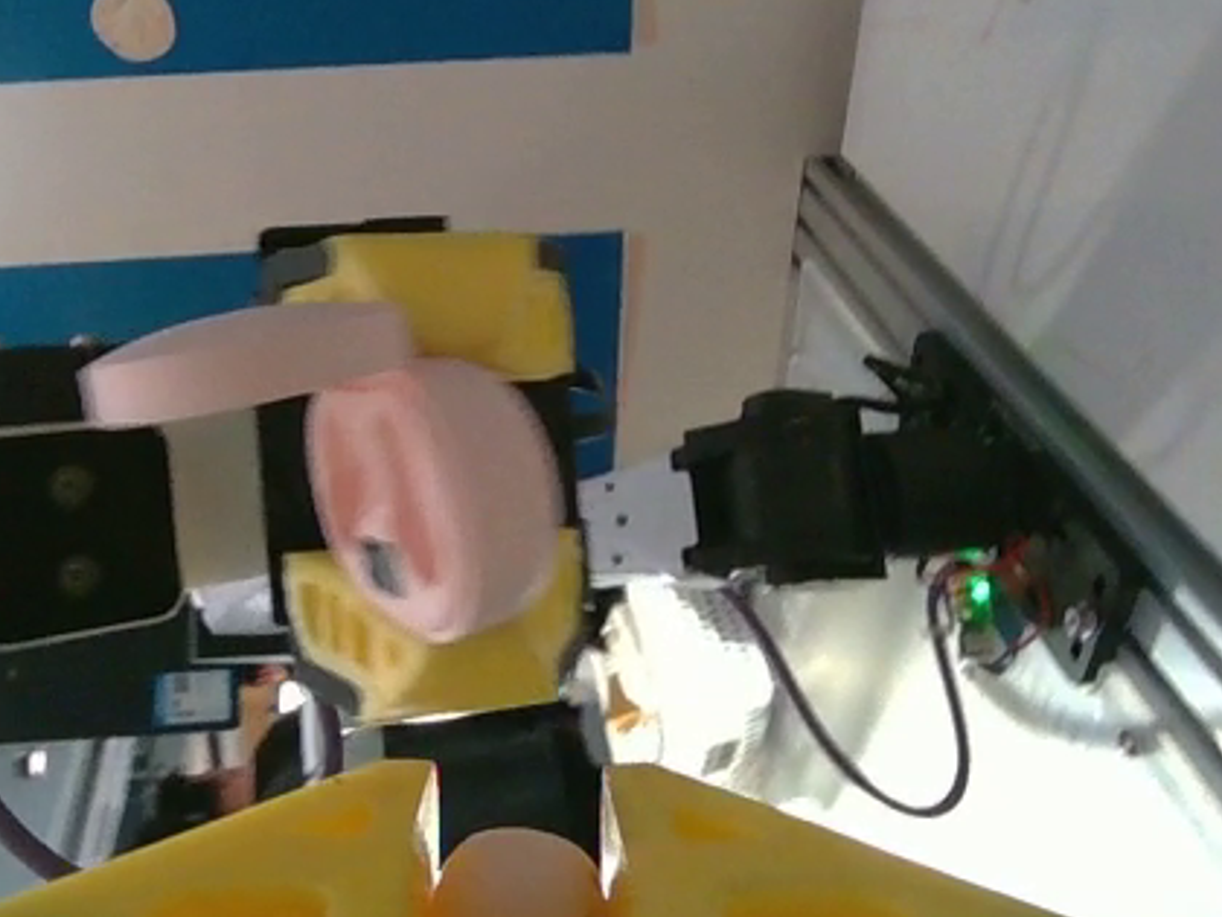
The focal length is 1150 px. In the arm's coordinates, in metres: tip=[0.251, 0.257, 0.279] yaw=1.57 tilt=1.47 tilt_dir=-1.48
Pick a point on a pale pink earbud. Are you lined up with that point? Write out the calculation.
Pale pink earbud: pixel (432, 461)
Where the gripper would land if lowered straight down: (522, 810)
Error right in the image: about -0.059 m
Error up in the image: about -0.005 m, ignoring height (the point only appears above the landing spot because of the viewpoint)
Image right, in the arm's axes = (cos(yaw), sin(yaw)) = (cos(1.57), sin(1.57)) = (0.001, 1.000)
Image up, in the arm's axes = (-sin(yaw), cos(yaw)) = (-1.000, 0.001)
Move = error right * image right + error up * image up = -0.059 * (0.001, 1.000) + (-0.005) * (-1.000, 0.001) = (0.005, -0.059) m
Goal = tip + move = (0.251, 0.257) + (0.005, -0.059) = (0.256, 0.198) m
Distance to move = sqrt(0.005^2 + (-0.059)^2) = 0.059 m
Lined up (within 0.02 m)? 0.059 >= 0.02, so no
